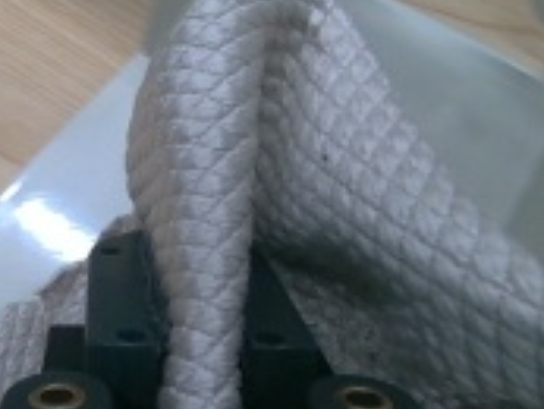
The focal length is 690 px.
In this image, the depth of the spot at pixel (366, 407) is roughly 74 mm.
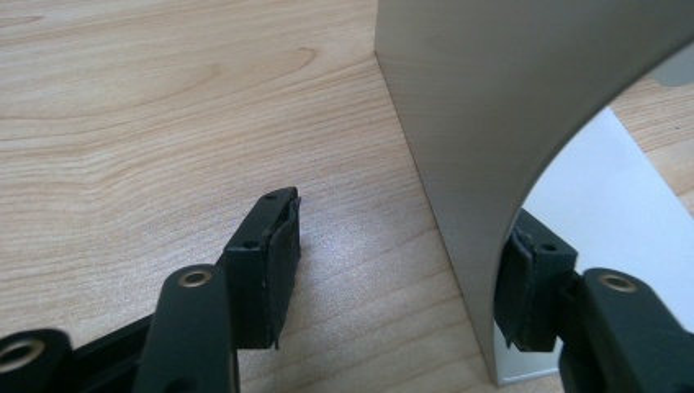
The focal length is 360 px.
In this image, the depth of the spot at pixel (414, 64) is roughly 100 mm.
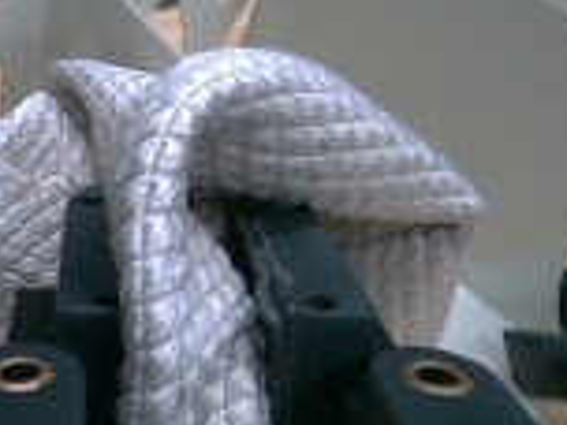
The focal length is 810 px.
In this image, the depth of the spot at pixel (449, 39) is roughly 203 mm.
